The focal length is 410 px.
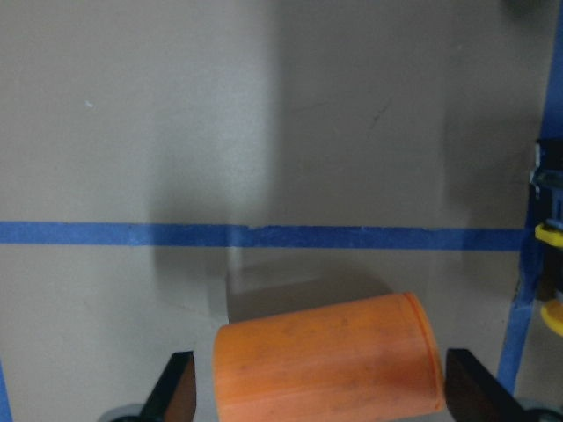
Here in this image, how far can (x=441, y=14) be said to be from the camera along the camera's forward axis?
149 millimetres

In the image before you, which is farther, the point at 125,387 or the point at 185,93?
the point at 125,387

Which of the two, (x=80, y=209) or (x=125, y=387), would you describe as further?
(x=125, y=387)

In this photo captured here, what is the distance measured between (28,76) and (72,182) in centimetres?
4.2

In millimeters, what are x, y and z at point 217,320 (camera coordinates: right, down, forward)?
(-30, 48, 183)

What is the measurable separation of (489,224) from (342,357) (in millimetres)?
84

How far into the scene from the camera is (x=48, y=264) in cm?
17.5

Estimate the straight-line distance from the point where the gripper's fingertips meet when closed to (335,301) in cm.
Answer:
2.9

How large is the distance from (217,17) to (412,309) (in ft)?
0.426

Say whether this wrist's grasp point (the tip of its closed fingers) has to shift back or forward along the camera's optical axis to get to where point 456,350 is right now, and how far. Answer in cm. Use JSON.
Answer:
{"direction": "back", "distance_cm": 2.0}

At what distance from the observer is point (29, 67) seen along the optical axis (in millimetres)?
153

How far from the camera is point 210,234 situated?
0.172 m

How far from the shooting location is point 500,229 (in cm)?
17.2

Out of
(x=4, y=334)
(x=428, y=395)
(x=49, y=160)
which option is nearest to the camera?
(x=428, y=395)

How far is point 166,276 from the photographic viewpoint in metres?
0.177

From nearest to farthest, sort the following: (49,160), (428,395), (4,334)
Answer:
(428,395) < (49,160) < (4,334)

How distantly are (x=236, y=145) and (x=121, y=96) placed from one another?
0.155 feet

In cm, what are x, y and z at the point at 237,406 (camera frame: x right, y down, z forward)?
(-1.6, 6.9, 14.5)

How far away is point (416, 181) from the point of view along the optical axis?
6.54 inches

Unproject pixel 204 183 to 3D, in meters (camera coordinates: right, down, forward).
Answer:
(-0.032, -0.012, 0.166)

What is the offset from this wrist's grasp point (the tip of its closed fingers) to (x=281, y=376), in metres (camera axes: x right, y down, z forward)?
(-0.013, 0.001, -0.015)

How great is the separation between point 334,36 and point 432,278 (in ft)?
0.354

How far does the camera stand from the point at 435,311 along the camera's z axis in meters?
0.183

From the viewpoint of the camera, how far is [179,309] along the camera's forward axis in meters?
0.181

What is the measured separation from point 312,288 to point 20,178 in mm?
129

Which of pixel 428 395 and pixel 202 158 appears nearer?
pixel 428 395

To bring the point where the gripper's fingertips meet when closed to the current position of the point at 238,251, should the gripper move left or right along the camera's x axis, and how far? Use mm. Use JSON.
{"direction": "left", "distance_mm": 32}
